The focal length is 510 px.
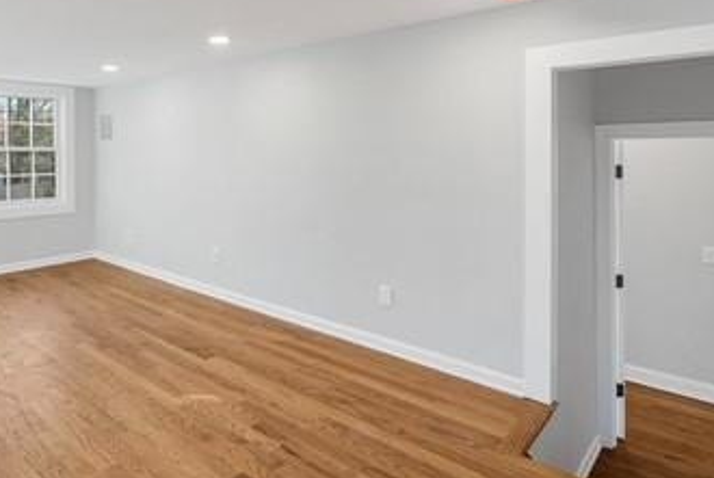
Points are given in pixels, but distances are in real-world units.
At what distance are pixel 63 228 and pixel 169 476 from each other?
4.56 metres

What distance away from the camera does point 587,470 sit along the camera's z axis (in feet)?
13.4

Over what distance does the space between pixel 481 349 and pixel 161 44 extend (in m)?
3.05

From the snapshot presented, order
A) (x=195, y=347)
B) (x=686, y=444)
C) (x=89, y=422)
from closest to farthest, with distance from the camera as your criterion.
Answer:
(x=89, y=422) → (x=195, y=347) → (x=686, y=444)

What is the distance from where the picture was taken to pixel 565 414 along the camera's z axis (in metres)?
3.65

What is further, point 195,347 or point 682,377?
point 682,377

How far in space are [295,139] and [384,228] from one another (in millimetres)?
1026

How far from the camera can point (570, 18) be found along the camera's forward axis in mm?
2960

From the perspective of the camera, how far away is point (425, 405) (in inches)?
126

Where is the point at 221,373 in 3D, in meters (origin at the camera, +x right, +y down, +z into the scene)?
(-0.91, 0.83, 3.31)

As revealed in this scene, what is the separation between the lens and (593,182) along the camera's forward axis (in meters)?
3.88

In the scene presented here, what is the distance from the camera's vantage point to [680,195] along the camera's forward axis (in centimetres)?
487

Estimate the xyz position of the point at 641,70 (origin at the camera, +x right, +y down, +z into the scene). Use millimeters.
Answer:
(1695, -1108, 3581)

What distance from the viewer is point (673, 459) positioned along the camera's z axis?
4242 mm

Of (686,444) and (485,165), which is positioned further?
(686,444)

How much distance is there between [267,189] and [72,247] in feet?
10.6

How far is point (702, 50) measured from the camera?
2693mm

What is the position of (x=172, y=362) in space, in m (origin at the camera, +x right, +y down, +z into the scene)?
(-1.28, 0.82, 3.40)

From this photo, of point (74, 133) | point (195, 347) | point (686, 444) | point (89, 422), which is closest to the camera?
point (89, 422)

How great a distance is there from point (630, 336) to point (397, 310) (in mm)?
2503

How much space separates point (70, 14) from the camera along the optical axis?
8.42 ft

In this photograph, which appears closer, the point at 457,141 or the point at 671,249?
the point at 457,141

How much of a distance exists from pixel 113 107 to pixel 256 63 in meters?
2.50
